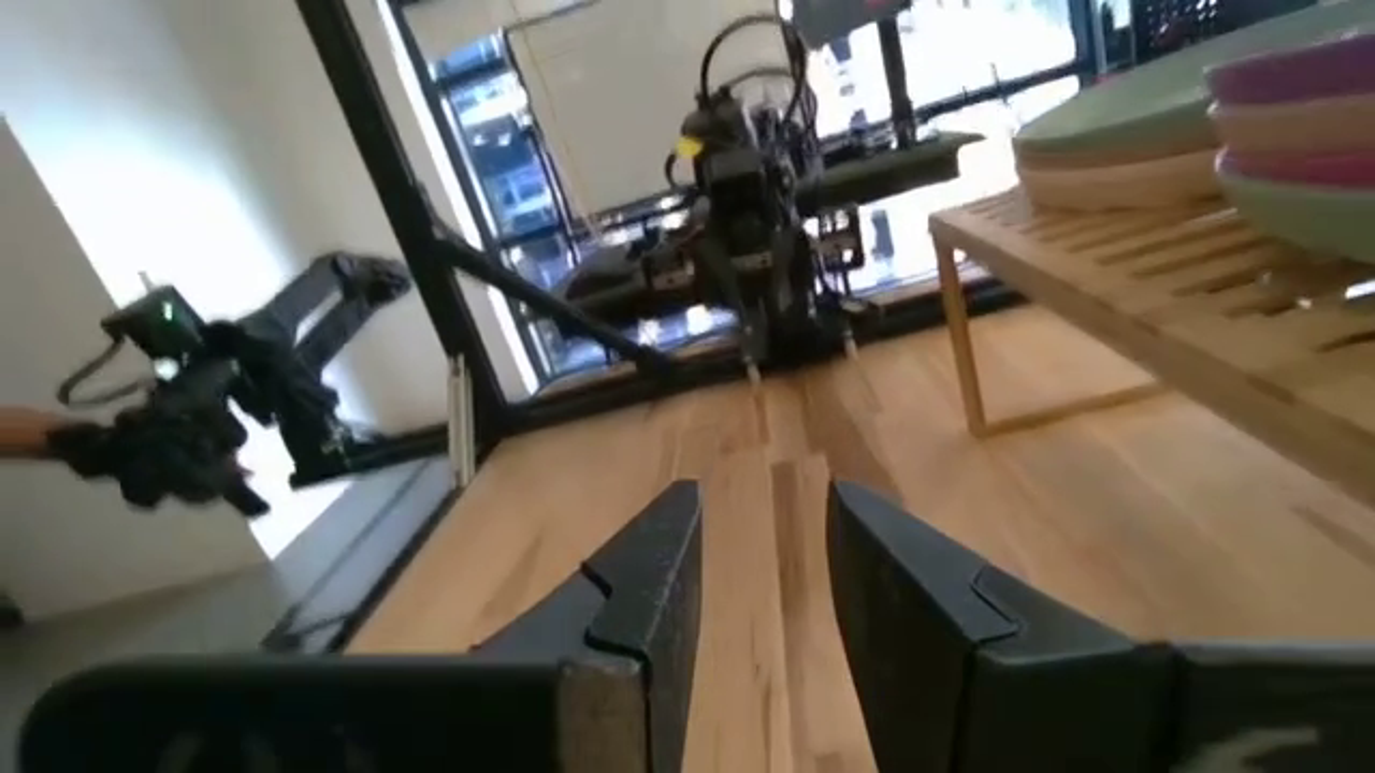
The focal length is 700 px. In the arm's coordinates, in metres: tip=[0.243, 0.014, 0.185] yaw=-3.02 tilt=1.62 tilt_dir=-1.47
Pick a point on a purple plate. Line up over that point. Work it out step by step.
Purple plate: pixel (1324, 71)
Where the gripper would land: below the image
Gap right in the image ≈ 0.154 m
Gap up in the image ≈ 0.082 m
Image right, in the arm's axes = (cos(yaw), sin(yaw)) = (cos(-3.02), sin(-3.02)) = (-0.993, -0.121)
Image up, in the arm's axes = (-sin(yaw), cos(yaw)) = (0.121, -0.993)
Move = gap right × image right + gap up × image up = 0.154 × (-0.993, -0.121) + 0.082 × (0.121, -0.993) = (-0.143, -0.100) m
New position = tip + move = (0.243, 0.014) + (-0.143, -0.100) = (0.100, -0.086) m
Length of the move = √((-0.143)² + (-0.100)²) = 0.174 m
Already lined up (within 0.02 m)? 0.174 ≥ 0.02, so no
